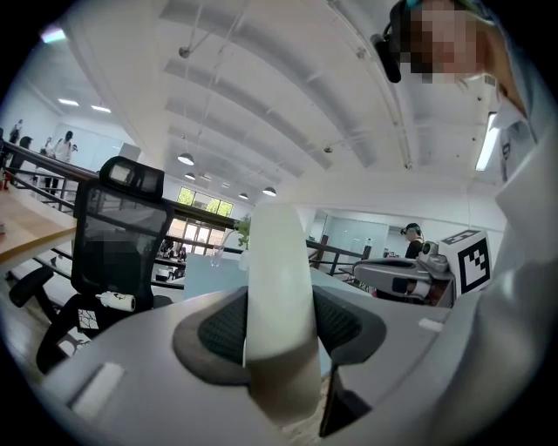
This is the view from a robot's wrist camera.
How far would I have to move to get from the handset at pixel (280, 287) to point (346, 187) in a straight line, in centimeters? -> 437.5 cm.
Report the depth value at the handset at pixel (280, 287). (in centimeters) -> 9.1 cm.
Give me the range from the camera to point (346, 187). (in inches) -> 148.1 in.
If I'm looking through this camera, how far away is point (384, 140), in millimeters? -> 2196 mm.
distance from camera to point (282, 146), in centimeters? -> 408.9 cm.
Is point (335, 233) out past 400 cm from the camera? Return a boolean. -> True
